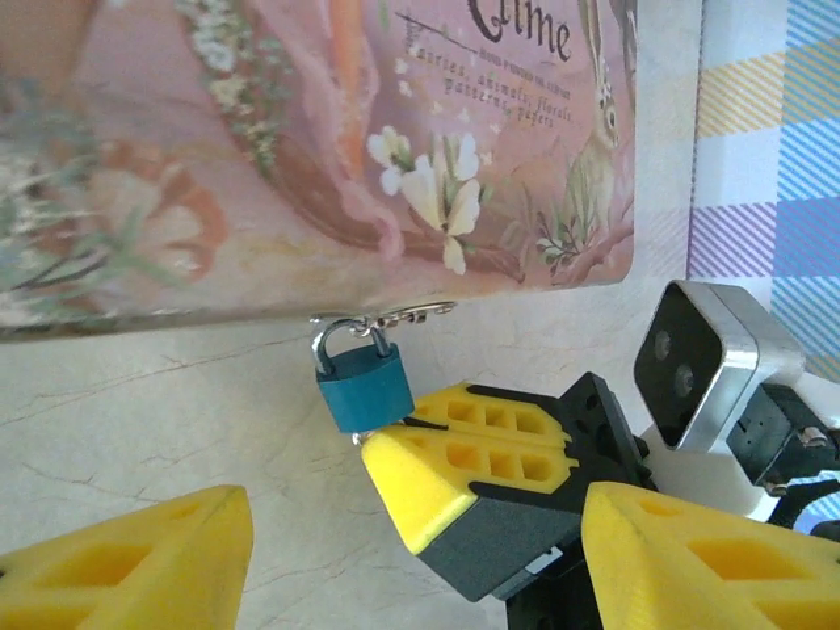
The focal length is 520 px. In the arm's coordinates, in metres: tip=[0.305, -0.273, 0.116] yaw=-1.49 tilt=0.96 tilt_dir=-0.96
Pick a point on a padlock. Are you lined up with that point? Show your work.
Padlock: at (365, 383)
Spot straight below the gripper: (166, 429)
Offset right in the image ≈ 0.031 m
Offset up in the image ≈ 0.016 m
Image right, in the arm's axes = (cos(yaw), sin(yaw)) = (cos(-1.49), sin(-1.49)) = (0.081, -0.997)
Image up, in the arm's axes = (-sin(yaw), cos(yaw)) = (0.997, 0.081)
Move = offset right * image right + offset up * image up = 0.031 * (0.081, -0.997) + 0.016 * (0.997, 0.081) = (0.018, -0.030) m
Target = tip + move = (0.305, -0.273) + (0.018, -0.030) = (0.323, -0.303) m
Length of the move = sqrt(0.018^2 + (-0.030)^2) = 0.035 m
Lined up (within 0.02 m)? 0.035 >= 0.02, so no
